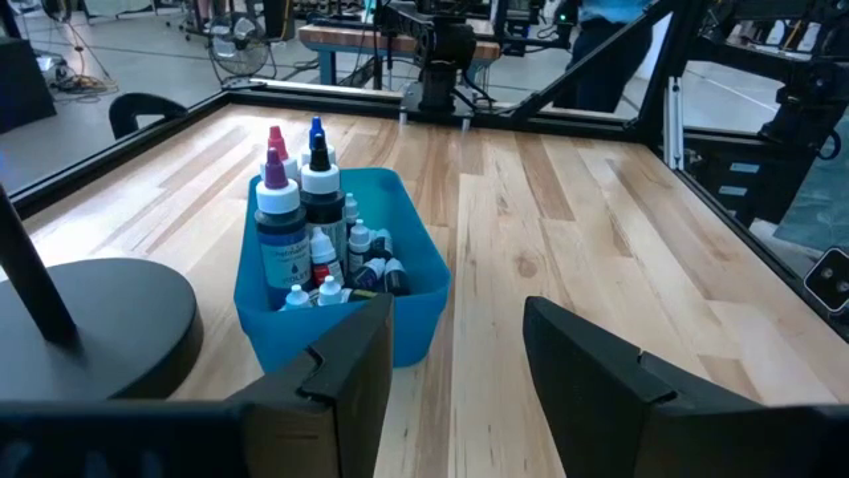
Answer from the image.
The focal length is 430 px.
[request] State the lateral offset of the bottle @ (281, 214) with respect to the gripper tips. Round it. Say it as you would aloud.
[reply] ten centimetres to the left
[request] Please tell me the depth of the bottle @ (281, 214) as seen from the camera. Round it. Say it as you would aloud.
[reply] twenty-seven centimetres
